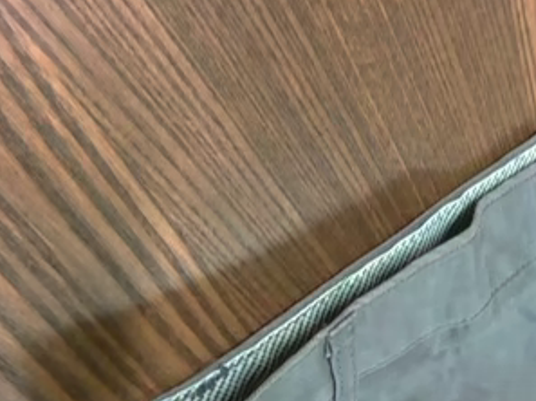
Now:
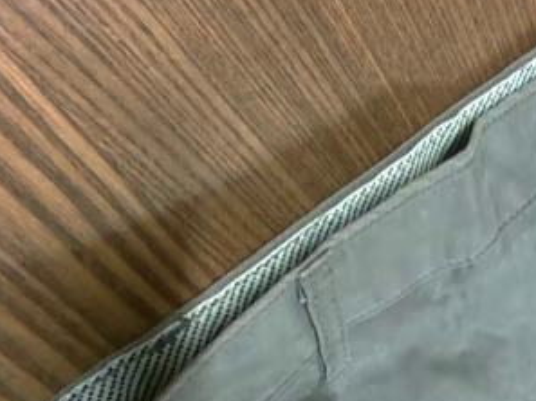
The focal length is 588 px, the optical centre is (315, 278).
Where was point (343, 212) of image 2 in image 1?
[363, 277]
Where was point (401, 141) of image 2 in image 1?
[414, 217]
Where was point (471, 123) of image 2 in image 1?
[473, 204]
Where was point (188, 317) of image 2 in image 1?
[227, 365]
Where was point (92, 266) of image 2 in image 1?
[152, 319]
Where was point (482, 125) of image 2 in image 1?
[483, 206]
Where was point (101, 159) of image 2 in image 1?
[170, 228]
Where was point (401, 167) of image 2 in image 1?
[413, 239]
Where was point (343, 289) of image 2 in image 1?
[358, 345]
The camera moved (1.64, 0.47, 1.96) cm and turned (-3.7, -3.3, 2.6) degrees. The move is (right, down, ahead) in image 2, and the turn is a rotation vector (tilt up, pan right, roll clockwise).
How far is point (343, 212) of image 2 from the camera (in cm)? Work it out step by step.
Same point in image 1: (363, 277)
Lens distortion: small
With the camera's turn undone = (363, 277) rotated by (3.7, 3.3, -2.6) degrees = (396, 236)
Disparity in x = 396 - 343 = 53 px
Pixels from centre = 396 - 315 = 81 px
Depth = (focal length * move right - pixels from centre * move ahead) / disparity = (588 * 1.64 - 81 * 1.96) / 53 = (964.32 - 158.76) / 53 = 805.56 / 53 = 15.2 cm
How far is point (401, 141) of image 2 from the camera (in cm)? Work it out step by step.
Same point in image 1: (414, 217)
Lens distortion: small
With the camera's turn undone = (414, 217) rotated by (3.7, 3.3, -2.6) degrees = (446, 172)
Disparity in x = 446 - 401 = 45 px
Pixels from centre = 446 - 315 = 131 px
Depth = (focal length * move right - pixels from centre * move ahead) / disparity = (588 * 1.64 - 131 * 1.96) / 45 = (964.32 - 256.76) / 45 = 707.56 / 45 = 15.7 cm
